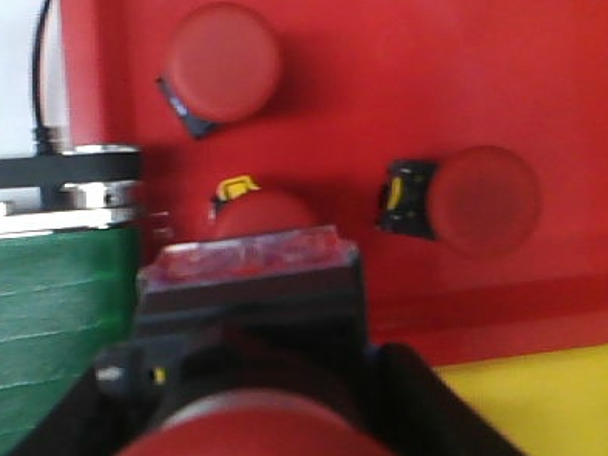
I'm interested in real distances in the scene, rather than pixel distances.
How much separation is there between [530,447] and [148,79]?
22.8 cm

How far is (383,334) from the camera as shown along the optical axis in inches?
11.98

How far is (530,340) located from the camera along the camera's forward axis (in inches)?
12.26

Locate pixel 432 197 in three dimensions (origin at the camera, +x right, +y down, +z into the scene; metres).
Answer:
(0.043, -0.010, 0.257)

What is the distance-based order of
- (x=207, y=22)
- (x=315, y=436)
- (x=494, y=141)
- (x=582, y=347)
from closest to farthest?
(x=315, y=436), (x=207, y=22), (x=582, y=347), (x=494, y=141)

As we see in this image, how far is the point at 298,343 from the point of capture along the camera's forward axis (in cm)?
10.7

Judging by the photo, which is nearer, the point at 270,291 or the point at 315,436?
the point at 315,436

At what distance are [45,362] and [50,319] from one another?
1.4 centimetres

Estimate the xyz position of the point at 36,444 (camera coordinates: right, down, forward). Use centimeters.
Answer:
(-3.0, 2.5, 8.6)

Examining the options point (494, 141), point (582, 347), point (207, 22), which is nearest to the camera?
point (207, 22)

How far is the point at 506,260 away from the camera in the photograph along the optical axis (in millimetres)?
337

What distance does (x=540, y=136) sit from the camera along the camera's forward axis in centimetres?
34.0

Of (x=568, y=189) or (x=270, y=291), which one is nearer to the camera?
(x=270, y=291)

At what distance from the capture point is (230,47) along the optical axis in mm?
240

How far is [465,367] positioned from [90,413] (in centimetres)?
26.6

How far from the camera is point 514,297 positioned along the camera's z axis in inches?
13.06

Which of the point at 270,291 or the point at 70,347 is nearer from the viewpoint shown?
the point at 270,291

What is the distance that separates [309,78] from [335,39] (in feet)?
0.07

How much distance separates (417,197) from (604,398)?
0.458 ft

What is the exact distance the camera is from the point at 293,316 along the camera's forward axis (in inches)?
4.21

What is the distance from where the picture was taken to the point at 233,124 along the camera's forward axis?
316 millimetres

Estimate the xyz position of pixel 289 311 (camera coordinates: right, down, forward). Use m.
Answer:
(-0.002, 0.012, 0.107)
